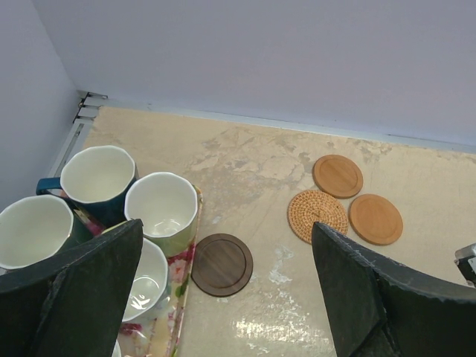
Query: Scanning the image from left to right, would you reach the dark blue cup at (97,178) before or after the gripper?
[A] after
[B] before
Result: B
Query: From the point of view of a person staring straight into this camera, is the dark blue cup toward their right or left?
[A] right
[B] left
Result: A
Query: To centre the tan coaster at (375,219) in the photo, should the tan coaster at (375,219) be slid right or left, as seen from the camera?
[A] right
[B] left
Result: B
